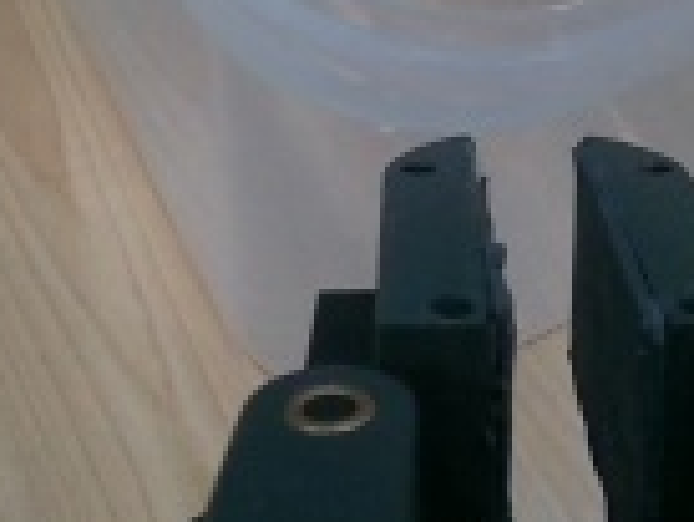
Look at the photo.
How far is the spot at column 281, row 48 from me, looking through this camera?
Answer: Approximately 4.5 in.
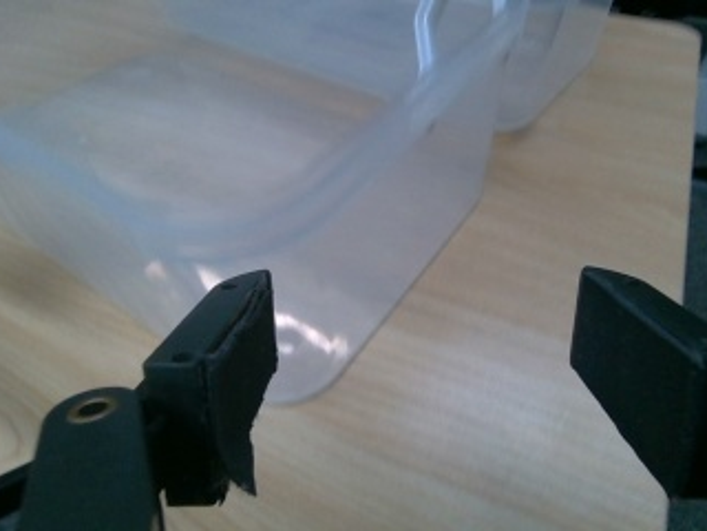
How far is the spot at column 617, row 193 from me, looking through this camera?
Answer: Approximately 10.1 in.
